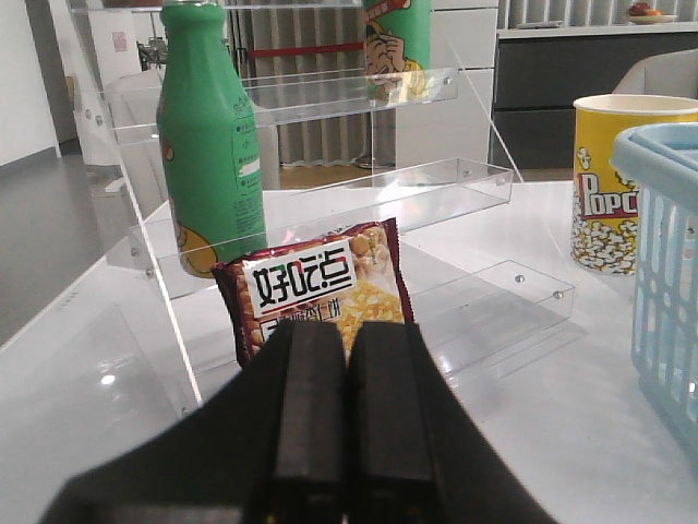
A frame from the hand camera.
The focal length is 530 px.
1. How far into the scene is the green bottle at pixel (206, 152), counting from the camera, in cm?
35.0 cm
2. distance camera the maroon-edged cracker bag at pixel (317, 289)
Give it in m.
0.366 m
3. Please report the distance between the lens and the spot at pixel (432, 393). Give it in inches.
3.5 in
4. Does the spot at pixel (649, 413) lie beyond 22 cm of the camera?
yes
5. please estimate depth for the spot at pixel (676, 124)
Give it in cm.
38.9 cm
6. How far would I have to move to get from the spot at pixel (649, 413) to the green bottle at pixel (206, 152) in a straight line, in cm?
35.6 cm
